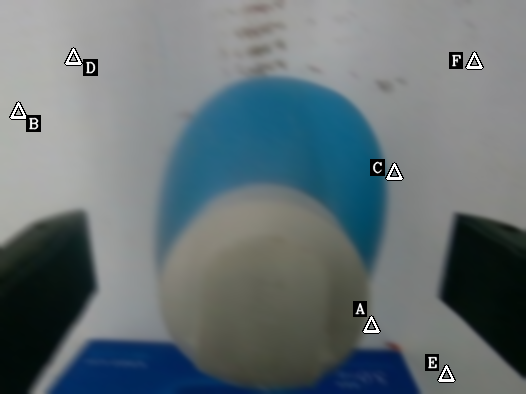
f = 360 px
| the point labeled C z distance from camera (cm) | 23.9 |
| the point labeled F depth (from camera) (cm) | 22.1 |
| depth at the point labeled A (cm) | 27.0 |
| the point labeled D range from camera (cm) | 22.4 |
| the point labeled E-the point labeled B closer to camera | point labeled B |
